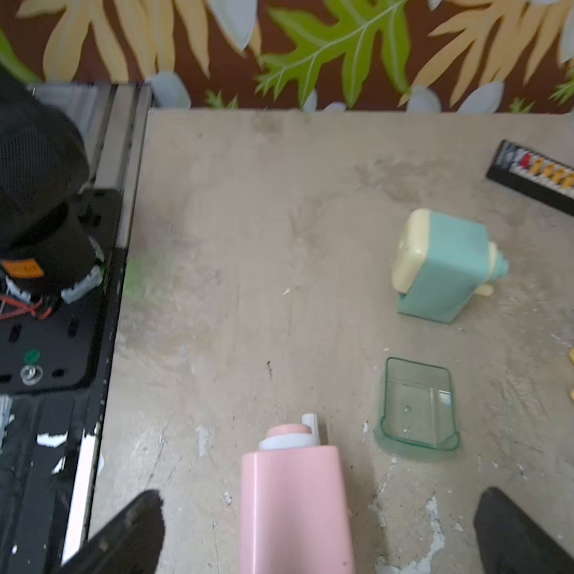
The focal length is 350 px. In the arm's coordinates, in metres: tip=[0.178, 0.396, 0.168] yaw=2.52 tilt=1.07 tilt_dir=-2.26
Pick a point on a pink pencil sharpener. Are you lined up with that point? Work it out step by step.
Pink pencil sharpener: at (293, 521)
Spot straight below the gripper: (297, 534)
Offset right in the image: about -0.002 m
Offset up in the image: about 0.005 m
Image right, in the arm's axes = (cos(yaw), sin(yaw)) = (cos(2.52), sin(2.52)) = (-0.813, 0.582)
Image up, in the arm's axes = (-sin(yaw), cos(yaw)) = (-0.582, -0.813)
Move = offset right * image right + offset up * image up = -0.002 * (-0.813, 0.582) + 0.005 * (-0.582, -0.813) = (-0.001, -0.005) m
Goal = tip + move = (0.178, 0.396) + (-0.001, -0.005) = (0.177, 0.391) m
Distance to move = sqrt((-0.001)^2 + (-0.005)^2) = 0.005 m
Lined up (within 0.02 m)? 0.005 < 0.02, so yes
